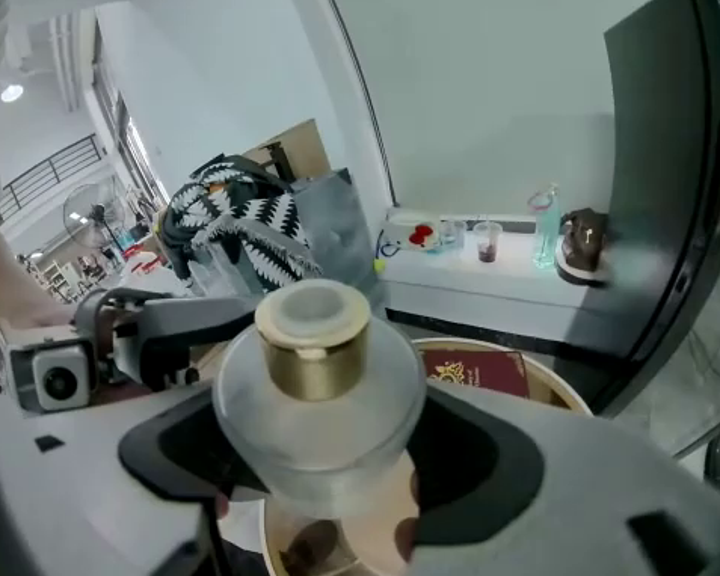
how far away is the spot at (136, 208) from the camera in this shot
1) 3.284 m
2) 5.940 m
1) 3.284 m
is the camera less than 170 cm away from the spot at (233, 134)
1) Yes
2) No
1) Yes
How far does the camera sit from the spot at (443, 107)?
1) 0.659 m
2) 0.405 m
1) 0.659 m
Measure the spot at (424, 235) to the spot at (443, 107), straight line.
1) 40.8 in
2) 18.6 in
2) 18.6 in
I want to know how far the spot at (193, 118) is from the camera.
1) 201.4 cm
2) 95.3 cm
2) 95.3 cm
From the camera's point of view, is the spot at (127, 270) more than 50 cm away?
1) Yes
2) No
1) Yes
